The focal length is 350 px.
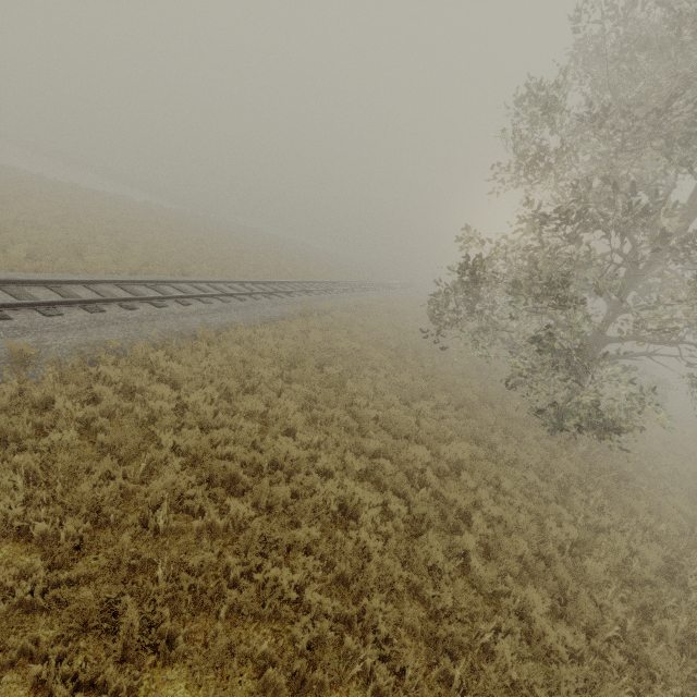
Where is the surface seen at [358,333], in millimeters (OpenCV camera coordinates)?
(557, -792, 18766)

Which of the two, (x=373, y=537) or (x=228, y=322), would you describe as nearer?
(x=373, y=537)

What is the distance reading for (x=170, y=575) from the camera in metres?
4.56

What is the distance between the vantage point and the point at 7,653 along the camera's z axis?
3.46 metres

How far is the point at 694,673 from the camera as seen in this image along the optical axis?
5.80m

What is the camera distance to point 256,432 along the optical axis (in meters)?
8.18

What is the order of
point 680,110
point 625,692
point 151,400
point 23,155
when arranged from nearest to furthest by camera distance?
point 625,692
point 151,400
point 680,110
point 23,155

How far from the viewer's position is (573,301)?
8.55 m

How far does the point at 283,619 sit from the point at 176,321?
944 centimetres

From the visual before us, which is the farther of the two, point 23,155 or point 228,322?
point 23,155

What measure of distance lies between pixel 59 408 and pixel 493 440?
11866 millimetres

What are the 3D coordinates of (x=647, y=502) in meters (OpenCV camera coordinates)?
(9.60, 4.95, 11.19)

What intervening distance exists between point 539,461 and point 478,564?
6.18m

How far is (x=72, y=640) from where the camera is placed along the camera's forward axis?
12.7 ft

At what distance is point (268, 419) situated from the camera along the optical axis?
8.82 m

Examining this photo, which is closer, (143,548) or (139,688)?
(139,688)

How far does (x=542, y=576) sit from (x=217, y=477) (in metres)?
6.69

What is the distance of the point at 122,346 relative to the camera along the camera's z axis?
9094 millimetres

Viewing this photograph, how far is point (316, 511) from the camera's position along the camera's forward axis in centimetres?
628

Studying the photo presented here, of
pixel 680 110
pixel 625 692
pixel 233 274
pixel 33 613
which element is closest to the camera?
pixel 33 613

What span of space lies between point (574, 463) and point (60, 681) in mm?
13249
